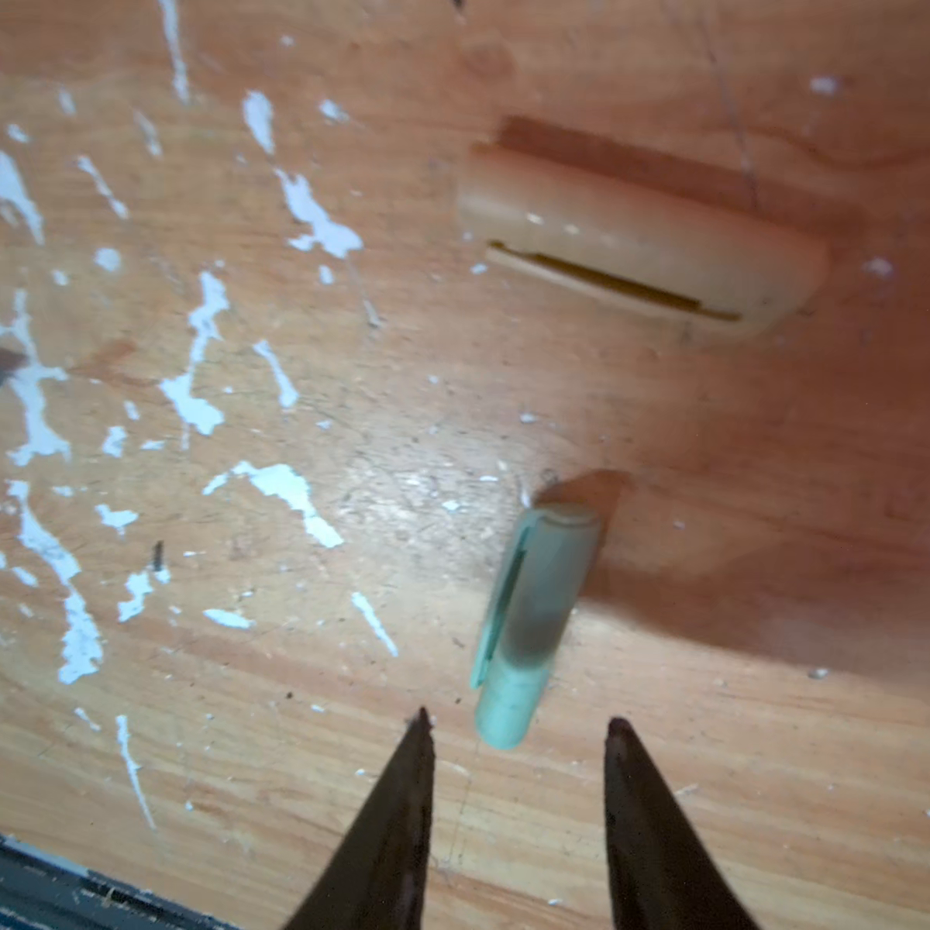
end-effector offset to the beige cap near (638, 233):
right: 20 millimeters, up: 79 millimeters, forward: 25 millimeters
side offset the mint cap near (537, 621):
right: 5 millimeters
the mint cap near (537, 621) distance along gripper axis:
19 millimeters
